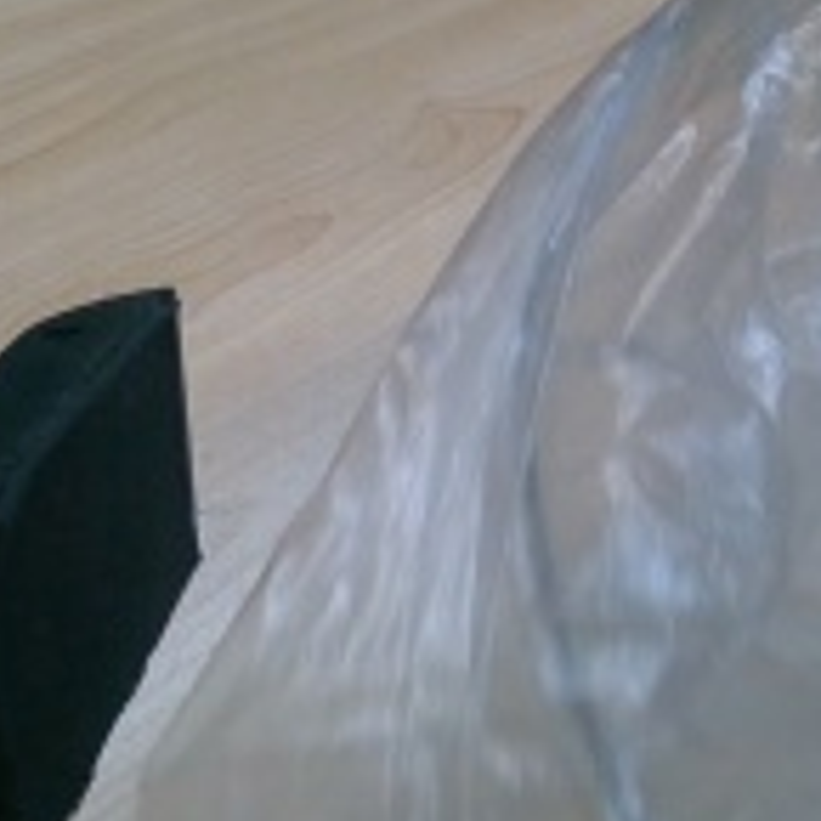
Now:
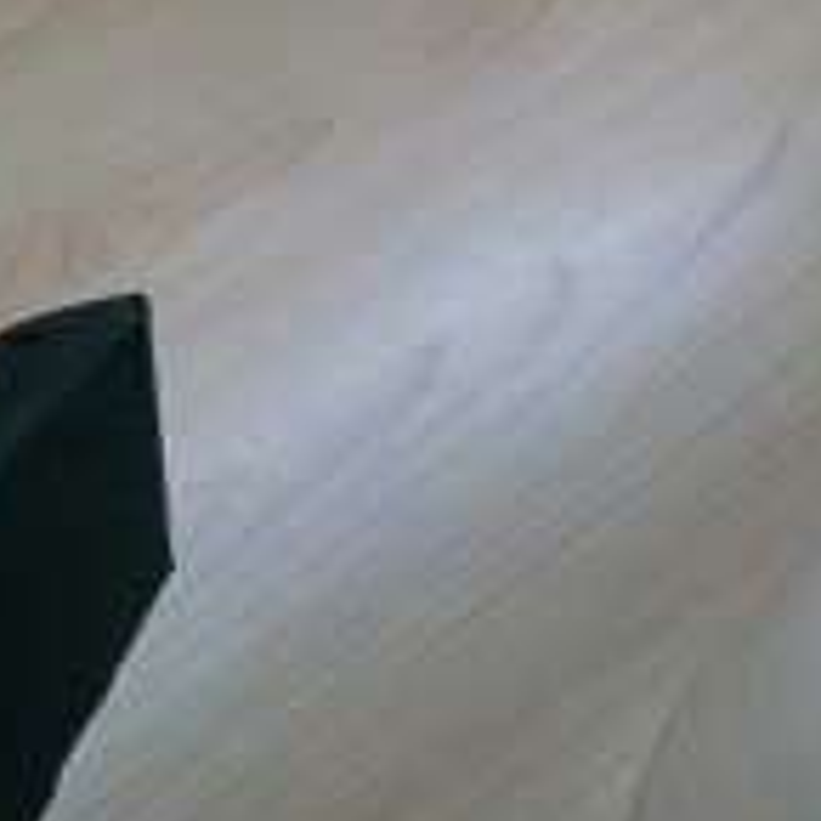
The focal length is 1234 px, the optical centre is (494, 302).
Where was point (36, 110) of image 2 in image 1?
[82, 200]
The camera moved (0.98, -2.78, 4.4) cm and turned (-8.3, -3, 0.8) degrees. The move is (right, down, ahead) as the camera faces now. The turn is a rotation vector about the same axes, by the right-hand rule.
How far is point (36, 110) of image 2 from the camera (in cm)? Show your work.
In image 1: (82, 200)
Lens distortion: small
With the camera's turn undone = (82, 200) rotated by (8.3, 3, -0.8) degrees = (142, 25)
Disparity in x = 142 - 36 = 106 px
Pixels from centre = 142 - 494 = -352 px
Depth = (focal length · move right - pixels from centre · move ahead) / disparity = (1234 · 0.98 - (-352) · 4.4) / 106 = (1209.32 - (-1548.8)) / 106 = 2758.12 / 106 = 26.0 cm
